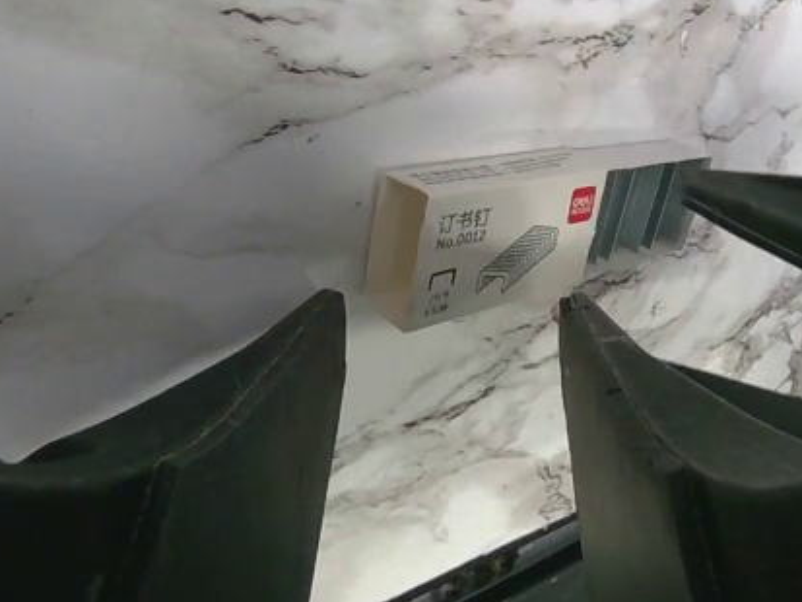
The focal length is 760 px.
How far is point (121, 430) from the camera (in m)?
0.081
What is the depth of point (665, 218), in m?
0.208
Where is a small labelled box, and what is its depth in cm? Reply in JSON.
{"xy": [472, 235], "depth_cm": 15.5}
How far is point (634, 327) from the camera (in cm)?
25.0
